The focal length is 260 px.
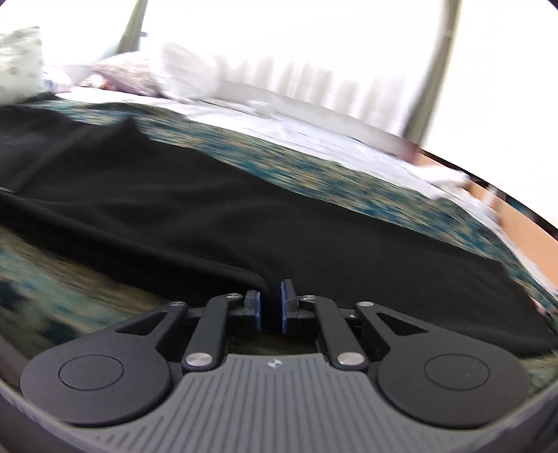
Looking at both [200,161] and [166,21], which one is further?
[166,21]

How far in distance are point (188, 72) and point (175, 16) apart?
35.83 inches

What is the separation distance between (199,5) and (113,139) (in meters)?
1.870

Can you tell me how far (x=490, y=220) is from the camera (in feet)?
2.168

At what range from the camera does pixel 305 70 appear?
153.5 centimetres

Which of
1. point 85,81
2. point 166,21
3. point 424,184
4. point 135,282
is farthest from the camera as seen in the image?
point 166,21

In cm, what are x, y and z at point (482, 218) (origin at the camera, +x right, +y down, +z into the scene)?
(68.5, -0.7, 66.6)

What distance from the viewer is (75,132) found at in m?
0.268

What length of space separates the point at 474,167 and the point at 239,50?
1.604m

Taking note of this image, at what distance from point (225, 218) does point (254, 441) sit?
0.173 metres

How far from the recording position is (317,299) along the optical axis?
0.096 m

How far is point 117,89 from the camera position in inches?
40.16

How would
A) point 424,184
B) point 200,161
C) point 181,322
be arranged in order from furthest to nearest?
1. point 424,184
2. point 200,161
3. point 181,322

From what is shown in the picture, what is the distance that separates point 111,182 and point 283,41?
1.732 meters

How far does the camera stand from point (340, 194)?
1.409 ft

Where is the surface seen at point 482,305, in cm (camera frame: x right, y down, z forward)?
(23.2, 9.6, 21.3)

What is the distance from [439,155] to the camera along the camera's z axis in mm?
1264

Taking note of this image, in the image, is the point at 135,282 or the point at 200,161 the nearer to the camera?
the point at 135,282

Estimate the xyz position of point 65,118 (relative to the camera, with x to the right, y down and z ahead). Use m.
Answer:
(-0.329, -0.158, 0.281)

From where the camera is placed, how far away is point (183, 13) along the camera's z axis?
1.369 m

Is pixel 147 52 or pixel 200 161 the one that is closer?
pixel 200 161

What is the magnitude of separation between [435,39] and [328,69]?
892 millimetres

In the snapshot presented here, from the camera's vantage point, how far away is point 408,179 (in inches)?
33.67
